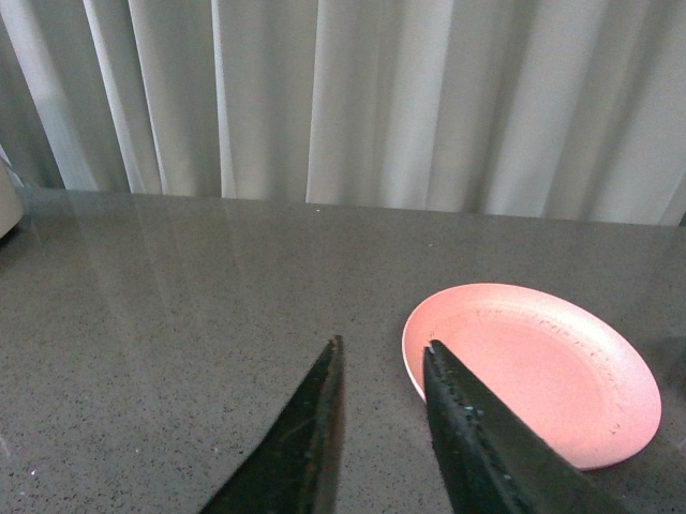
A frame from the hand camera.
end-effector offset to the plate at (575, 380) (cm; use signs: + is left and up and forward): [-21.1, -22.7, +21.4]
